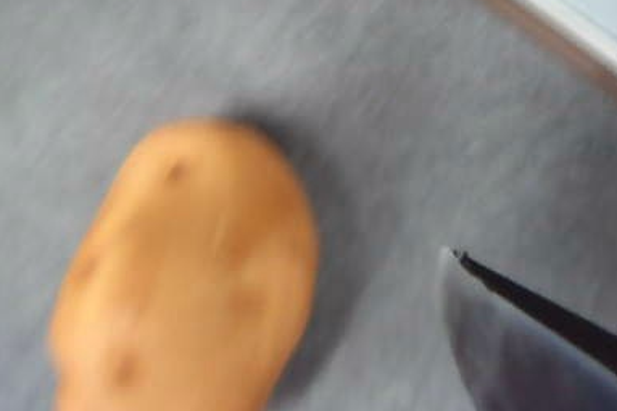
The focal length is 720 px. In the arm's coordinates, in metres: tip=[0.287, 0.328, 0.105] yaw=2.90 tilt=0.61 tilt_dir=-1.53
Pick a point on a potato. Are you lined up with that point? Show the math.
Potato: at (186, 292)
Spot straight below the gripper: (229, 270)
Gap right in the image ~ -0.009 m
Gap up in the image ~ -0.005 m
Image right, in the arm's axes = (cos(yaw), sin(yaw)) = (cos(2.90), sin(2.90)) = (-0.971, 0.239)
Image up, in the arm's axes = (-sin(yaw), cos(yaw)) = (-0.239, -0.971)
Move = gap right * image right + gap up * image up = -0.009 * (-0.971, 0.239) + (-0.005) * (-0.239, -0.971) = (0.010, 0.003) m
Goal = tip + move = (0.287, 0.328) + (0.010, 0.003) = (0.297, 0.331) m
Distance to move = sqrt(0.010**2 + 0.003**2) = 0.010 m
Lined up (within 0.02 m)? 0.010 < 0.02, so yes
